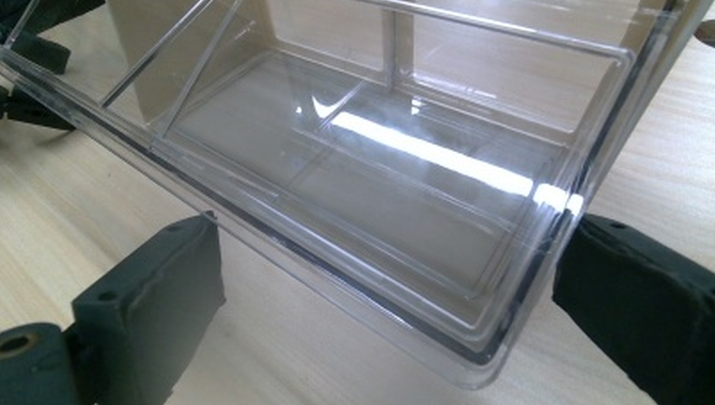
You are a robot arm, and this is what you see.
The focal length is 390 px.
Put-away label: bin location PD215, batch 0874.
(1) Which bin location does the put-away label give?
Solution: The label gives bin location PD215.
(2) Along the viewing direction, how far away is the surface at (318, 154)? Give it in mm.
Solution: Roughly 243 mm
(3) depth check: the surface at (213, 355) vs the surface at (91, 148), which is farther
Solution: The surface at (91, 148)
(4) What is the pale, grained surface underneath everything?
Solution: A light wood tabletop
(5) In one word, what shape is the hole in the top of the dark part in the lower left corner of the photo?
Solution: Round
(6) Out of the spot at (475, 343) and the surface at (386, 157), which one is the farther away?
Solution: The surface at (386, 157)
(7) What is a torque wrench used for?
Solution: A torque wrench is used to tighten a bolt or nut to a set amount of torque.
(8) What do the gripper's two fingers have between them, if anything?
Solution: They have a clear plastic container between them.
